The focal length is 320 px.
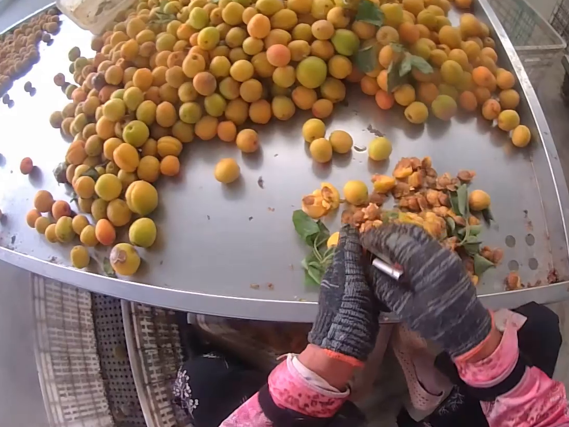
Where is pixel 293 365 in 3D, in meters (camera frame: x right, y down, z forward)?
(0.006, 0.141, 0.273)

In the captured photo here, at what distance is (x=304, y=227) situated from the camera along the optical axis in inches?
17.39

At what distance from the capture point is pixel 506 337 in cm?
22.8

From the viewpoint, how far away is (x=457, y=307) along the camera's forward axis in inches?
8.95

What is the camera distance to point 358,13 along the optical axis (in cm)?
44.6

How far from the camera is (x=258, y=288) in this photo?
43.7cm

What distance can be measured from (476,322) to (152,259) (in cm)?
45.9

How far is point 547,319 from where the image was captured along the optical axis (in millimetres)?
285

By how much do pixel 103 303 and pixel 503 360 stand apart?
3.233 ft

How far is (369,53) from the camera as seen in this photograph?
463 millimetres

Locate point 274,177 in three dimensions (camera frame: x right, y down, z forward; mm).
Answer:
(-17, -58, 515)

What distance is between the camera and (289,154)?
1.775 feet

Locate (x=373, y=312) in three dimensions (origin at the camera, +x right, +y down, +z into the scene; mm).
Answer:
(77, 90, 269)

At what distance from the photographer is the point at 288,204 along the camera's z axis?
1.563 feet

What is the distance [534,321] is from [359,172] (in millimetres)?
352
